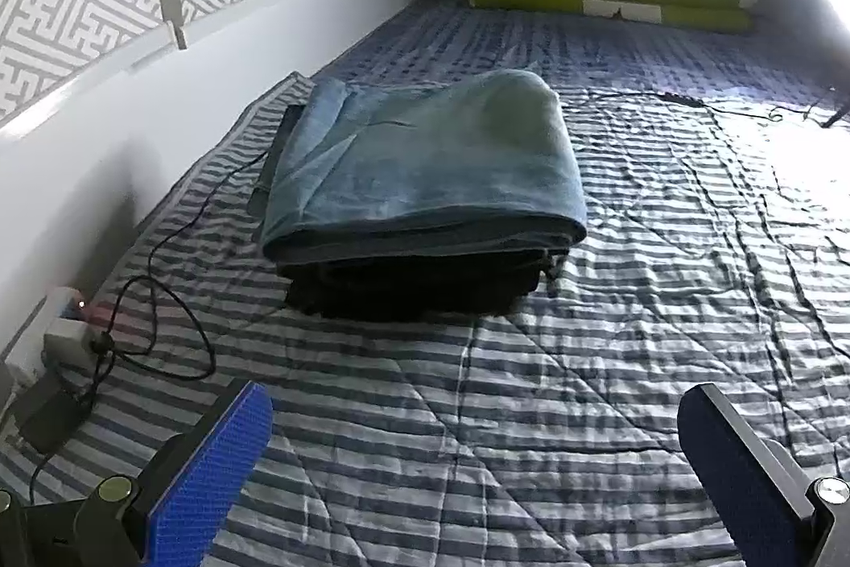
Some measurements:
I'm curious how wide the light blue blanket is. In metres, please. roughly 0.182 metres
